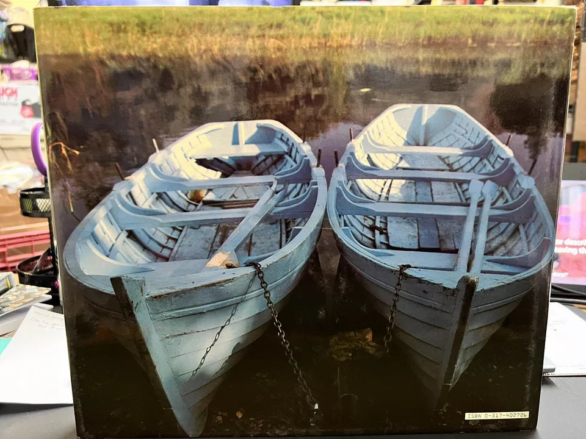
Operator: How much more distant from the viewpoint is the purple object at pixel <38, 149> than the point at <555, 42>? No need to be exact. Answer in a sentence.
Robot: Behind the point at <555, 42>, at a greater camera distance, sits the purple object at pixel <38, 149>, by 0.14 metres.
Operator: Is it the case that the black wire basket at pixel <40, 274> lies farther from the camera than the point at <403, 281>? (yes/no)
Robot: Yes
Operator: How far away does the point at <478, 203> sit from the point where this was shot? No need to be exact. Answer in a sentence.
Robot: The camera is separated from the point at <478, 203> by 0.27 metres.
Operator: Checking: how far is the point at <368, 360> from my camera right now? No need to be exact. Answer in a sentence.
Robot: Looking through the camera, the point at <368, 360> is about 0.28 metres away.
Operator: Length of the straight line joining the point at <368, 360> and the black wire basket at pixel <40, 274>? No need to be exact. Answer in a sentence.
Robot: distance from the point at <368, 360> to the black wire basket at pixel <40, 274> is roughly 0.32 metres
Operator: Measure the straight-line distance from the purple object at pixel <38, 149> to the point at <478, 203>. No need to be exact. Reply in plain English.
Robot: Straight-line distance, the purple object at pixel <38, 149> to the point at <478, 203>: 0.32 metres.
